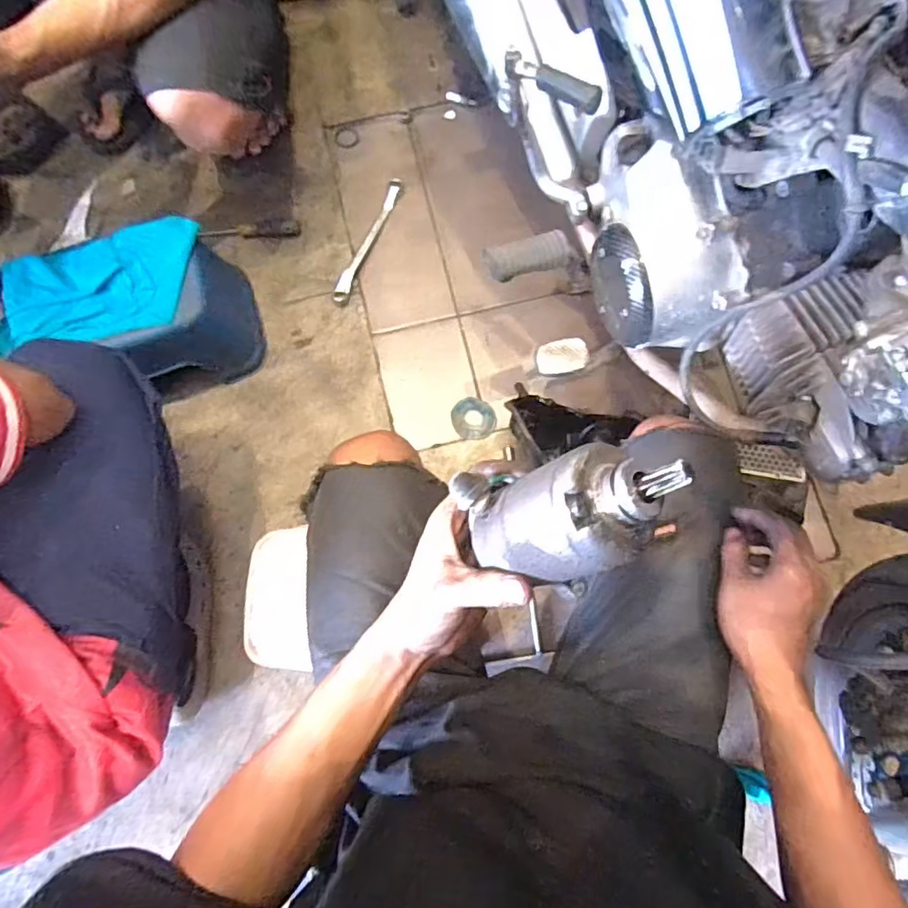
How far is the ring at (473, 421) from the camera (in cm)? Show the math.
Edge pixels: (450, 417), (497, 417)
Real span across the view ≈ 7.4 cm
Span in pixels = 497 - 450 = 47 px
Focal length ≈ 560 px
Depth = focal length * real span / span in pixels = 560 * 7.4 / 47 = 88.2 cm
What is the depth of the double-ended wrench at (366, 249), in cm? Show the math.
Edge pixels: (397, 179), (337, 303)
Real span across the view ≈ 23.0 cm
Span in pixels = sqrt((397 - 337)^2 + (303 - 179)^2) = 138 px
Depth = focal length * real span / span in pixels = 560 * 23.0 / 138 = 93.3 cm
